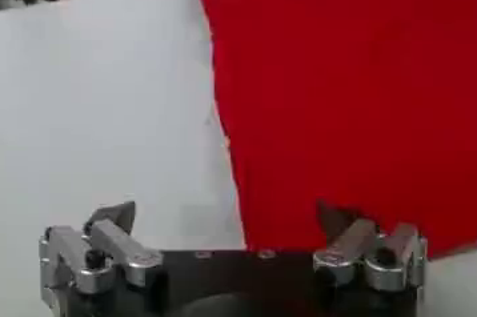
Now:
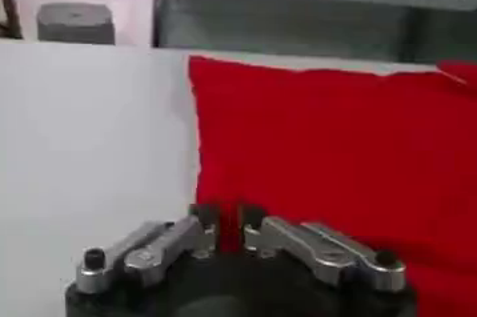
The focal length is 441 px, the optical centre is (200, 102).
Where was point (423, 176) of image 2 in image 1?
[369, 19]
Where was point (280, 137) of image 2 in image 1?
[265, 17]
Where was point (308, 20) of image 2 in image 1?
out of view
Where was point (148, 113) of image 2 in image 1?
[170, 23]
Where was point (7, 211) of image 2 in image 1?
[91, 89]
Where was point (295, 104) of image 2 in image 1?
out of view
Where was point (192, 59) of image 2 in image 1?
out of view
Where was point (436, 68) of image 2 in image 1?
out of view
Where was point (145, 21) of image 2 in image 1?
out of view
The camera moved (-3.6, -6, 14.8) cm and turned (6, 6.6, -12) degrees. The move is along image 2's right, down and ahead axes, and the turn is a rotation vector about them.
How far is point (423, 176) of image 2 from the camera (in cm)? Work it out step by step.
In image 1: (369, 19)
Lens distortion: small
Without the rotation = (369, 19) rotated by (-6, -6.6, 12) degrees = (320, 98)
Disparity in x = 320 − 423 = -103 px
Pixels from centre = 320 − 200 = 120 px
Depth = (focal length × move right − pixels from centre × move ahead) ÷ disparity = (441 × (-3.6) − 120 × 14.8) ÷ (-103) = (-1587.6 − 1776) ÷ (-103) = -3363.6 ÷ (-103) = 32.7 cm
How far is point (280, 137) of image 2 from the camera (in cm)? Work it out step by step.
In image 1: (265, 17)
Lens distortion: small
Without the rotation = (265, 17) rotated by (-6, -6.6, 12) degrees = (225, 74)
Disparity in y = 74 − 137 = -63 px
Pixels from centre = 74 − 102 = -28 px
Depth = (focal length × move down − pixels from centre × move ahead) ÷ disparity = (441 × (-6) − (-28) × 14.8) ÷ (-63) = (-2646 − (-414.4)) ÷ (-63) = -2231.6 ÷ (-63) = 35.4 cm
